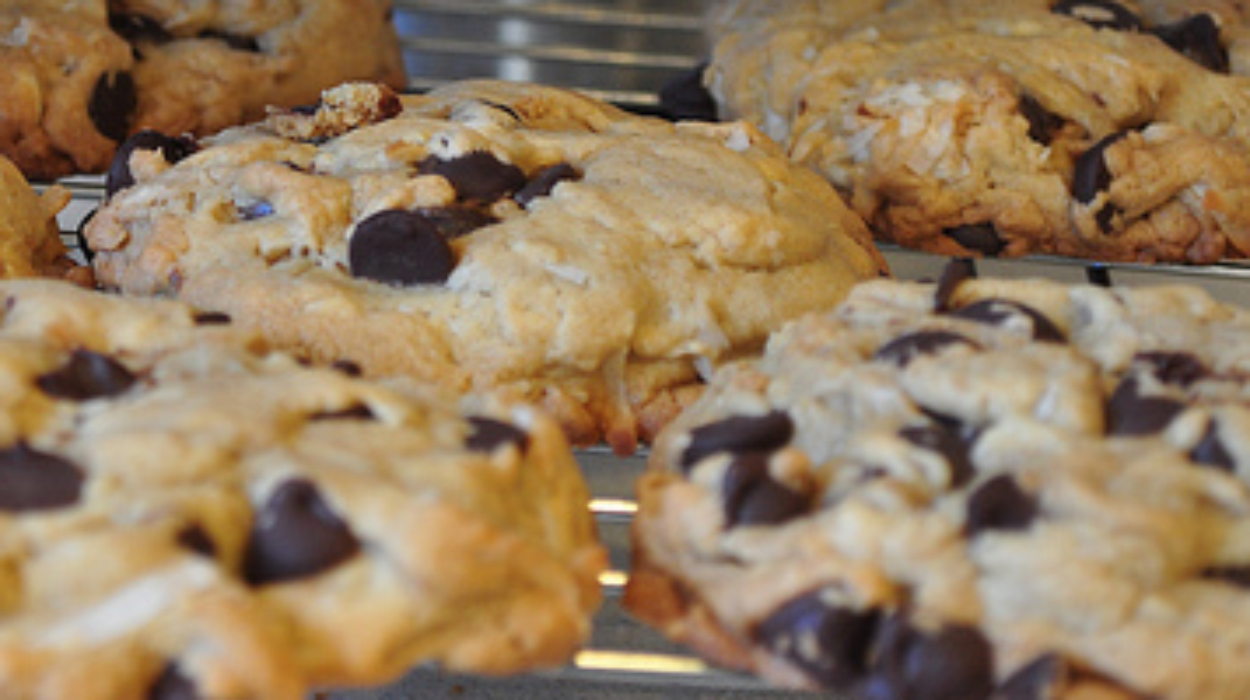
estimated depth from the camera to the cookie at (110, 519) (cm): 23.3
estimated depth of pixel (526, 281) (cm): 27.9
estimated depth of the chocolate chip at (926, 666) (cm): 23.2
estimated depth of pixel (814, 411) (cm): 25.8
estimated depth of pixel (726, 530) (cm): 24.6
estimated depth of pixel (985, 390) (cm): 25.2
